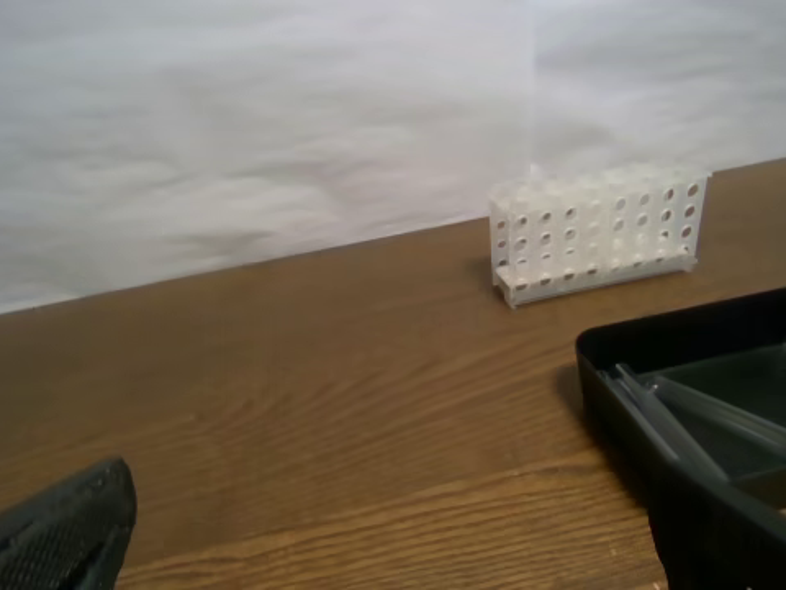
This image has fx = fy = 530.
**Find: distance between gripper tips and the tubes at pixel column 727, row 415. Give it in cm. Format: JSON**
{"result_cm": 31.6}

